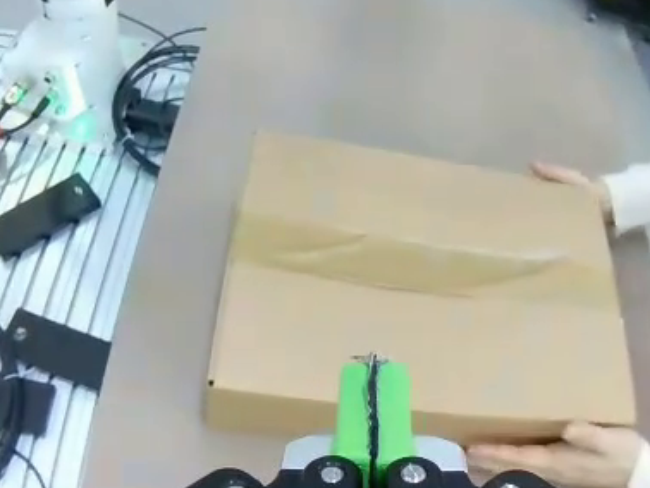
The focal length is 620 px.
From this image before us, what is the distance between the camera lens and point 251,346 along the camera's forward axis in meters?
0.446

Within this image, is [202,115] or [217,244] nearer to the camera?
[217,244]

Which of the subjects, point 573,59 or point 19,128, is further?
point 573,59

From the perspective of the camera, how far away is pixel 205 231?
24.34 inches

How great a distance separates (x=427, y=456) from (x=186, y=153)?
59.7 cm

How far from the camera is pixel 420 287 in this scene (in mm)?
498

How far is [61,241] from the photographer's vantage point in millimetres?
746

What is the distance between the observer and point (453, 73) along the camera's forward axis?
0.822 m

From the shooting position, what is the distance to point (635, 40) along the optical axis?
8.303ft

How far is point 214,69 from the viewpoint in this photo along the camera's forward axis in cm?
74.9

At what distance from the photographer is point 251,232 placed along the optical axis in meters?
0.501

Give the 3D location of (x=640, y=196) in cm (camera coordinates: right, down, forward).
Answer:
(33.5, -4.8, 60.3)

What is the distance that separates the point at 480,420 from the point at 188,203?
361 millimetres

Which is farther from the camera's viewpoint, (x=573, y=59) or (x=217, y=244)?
(x=573, y=59)

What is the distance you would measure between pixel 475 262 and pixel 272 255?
6.79 inches

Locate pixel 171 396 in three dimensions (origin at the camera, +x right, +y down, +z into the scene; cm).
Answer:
(-13.3, 13.2, 51.9)

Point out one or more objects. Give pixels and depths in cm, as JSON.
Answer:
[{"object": "box", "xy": [416, 287], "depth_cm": 49.7}]

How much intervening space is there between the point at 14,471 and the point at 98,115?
1.640 ft
